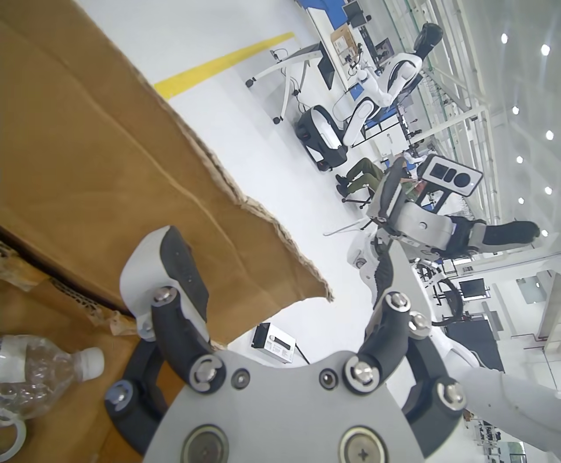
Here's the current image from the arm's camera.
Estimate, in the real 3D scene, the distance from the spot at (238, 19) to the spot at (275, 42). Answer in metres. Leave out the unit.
0.75

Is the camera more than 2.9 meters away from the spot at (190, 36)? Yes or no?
no

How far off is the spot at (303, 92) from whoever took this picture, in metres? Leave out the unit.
2.85

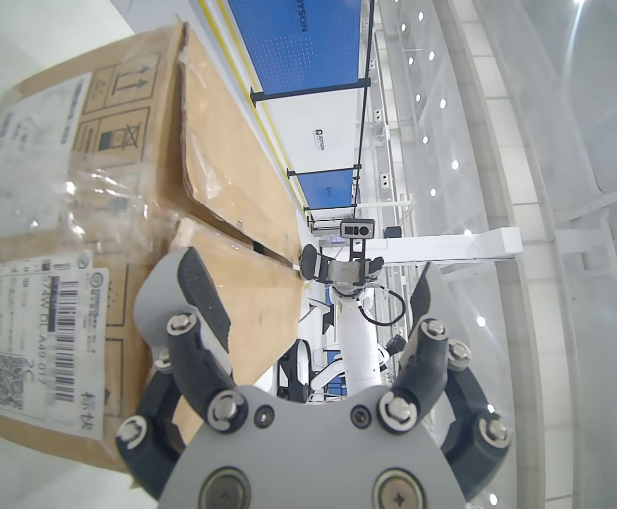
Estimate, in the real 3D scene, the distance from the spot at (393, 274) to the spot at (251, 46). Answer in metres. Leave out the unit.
9.53

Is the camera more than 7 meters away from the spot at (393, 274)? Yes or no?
yes

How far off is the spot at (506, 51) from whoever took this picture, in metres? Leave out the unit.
6.00

